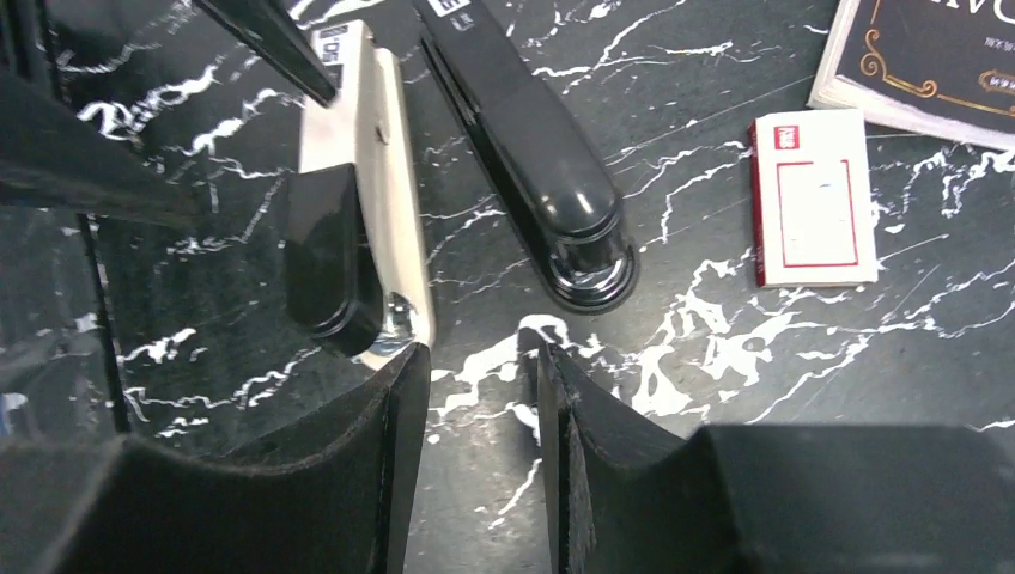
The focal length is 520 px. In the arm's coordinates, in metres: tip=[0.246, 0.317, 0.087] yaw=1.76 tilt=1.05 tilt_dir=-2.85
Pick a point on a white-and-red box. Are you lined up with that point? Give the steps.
White-and-red box: at (812, 179)
Where the gripper would land, going straight down: (517, 363)
Offset right in the picture ≈ 0.118 m
Offset up in the picture ≈ 0.068 m
Picture right, in the arm's axes = (cos(yaw), sin(yaw)) = (cos(1.76), sin(1.76)) = (-0.188, 0.982)
Picture up, in the arm's axes = (-sin(yaw), cos(yaw)) = (-0.982, -0.188)
Move = offset right × picture right + offset up × picture up = 0.118 × (-0.188, 0.982) + 0.068 × (-0.982, -0.188) = (-0.089, 0.103) m
Goal = tip + move = (0.246, 0.317) + (-0.089, 0.103) = (0.157, 0.420) m
Distance to move = √((-0.089)² + 0.103²) = 0.136 m
Lined up (within 0.02 m)? 0.136 ≥ 0.02, so no
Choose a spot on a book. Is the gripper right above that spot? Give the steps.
Book: at (918, 60)
Where the gripper would land, going straight down: (517, 363)
Offset right in the picture ≈ 0.156 m
Offset up in the picture ≈ 0.110 m
Picture right, in the arm's axes = (cos(yaw), sin(yaw)) = (cos(1.76), sin(1.76)) = (-0.188, 0.982)
Picture up, in the arm's axes = (-sin(yaw), cos(yaw)) = (-0.982, -0.188)
Move = offset right × picture right + offset up × picture up = 0.156 × (-0.188, 0.982) + 0.110 × (-0.982, -0.188) = (-0.137, 0.133) m
Goal = tip + move = (0.246, 0.317) + (-0.137, 0.133) = (0.109, 0.450) m
Distance to move = √((-0.137)² + 0.133²) = 0.191 m
Lined up (within 0.02 m)? 0.191 ≥ 0.02, so no
